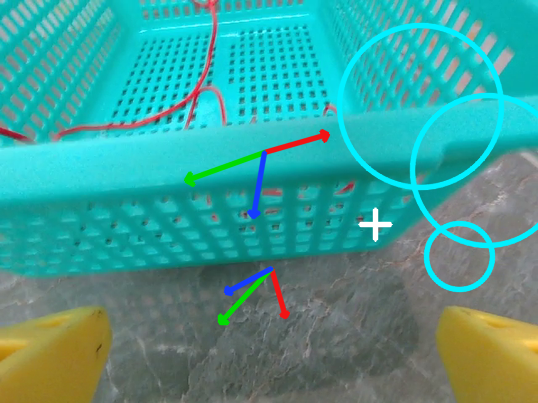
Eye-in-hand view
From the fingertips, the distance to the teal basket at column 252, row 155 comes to 2.1 inches.
